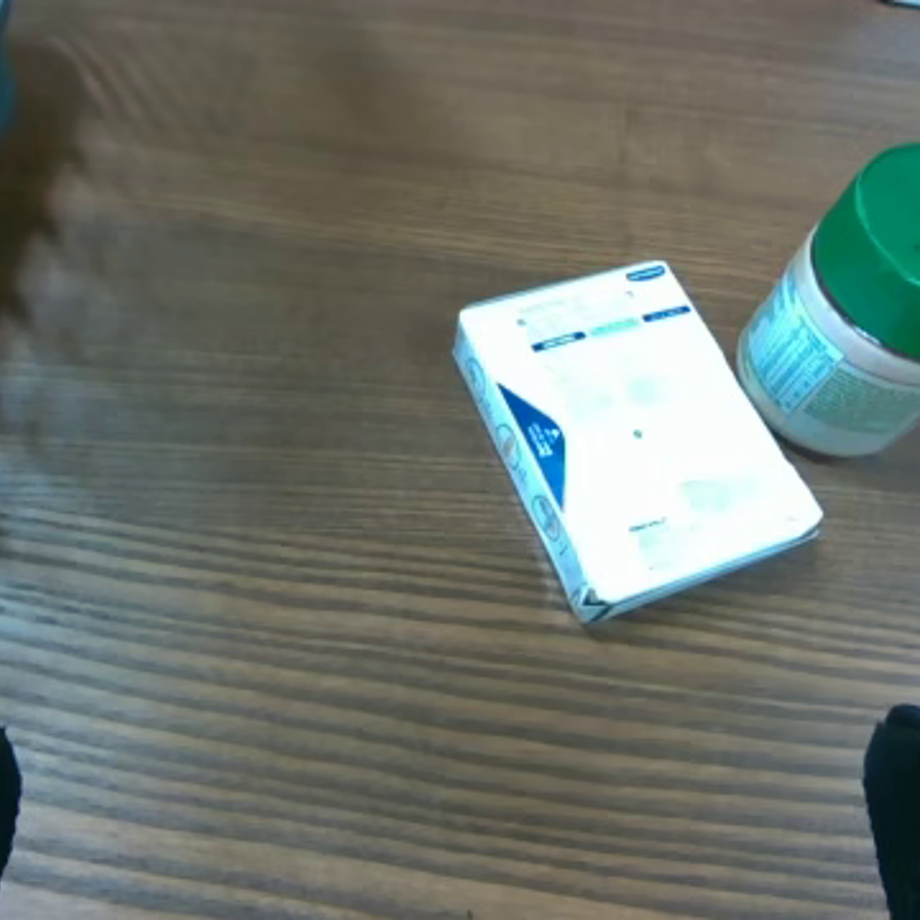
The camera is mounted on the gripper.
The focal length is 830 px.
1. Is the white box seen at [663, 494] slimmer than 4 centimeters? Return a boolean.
false
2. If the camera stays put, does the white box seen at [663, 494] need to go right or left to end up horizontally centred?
left
